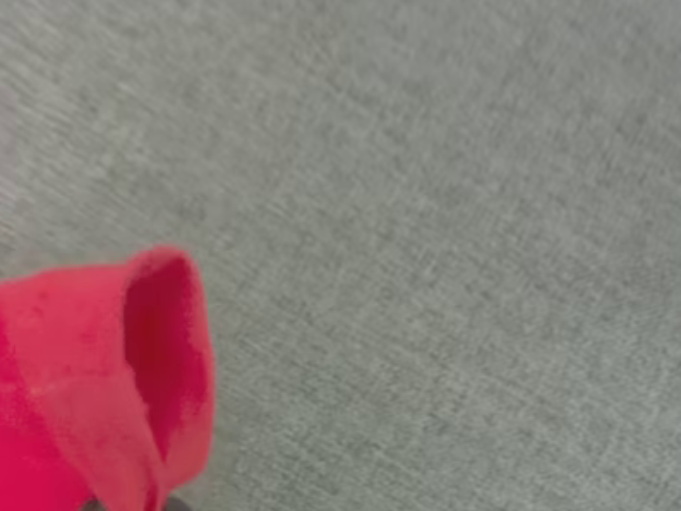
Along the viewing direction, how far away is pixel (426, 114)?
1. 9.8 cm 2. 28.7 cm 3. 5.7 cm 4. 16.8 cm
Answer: 4.
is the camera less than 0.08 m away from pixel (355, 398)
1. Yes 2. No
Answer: 2.
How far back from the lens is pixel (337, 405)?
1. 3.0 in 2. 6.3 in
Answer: 2.
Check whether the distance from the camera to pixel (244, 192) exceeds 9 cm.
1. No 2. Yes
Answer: 2.
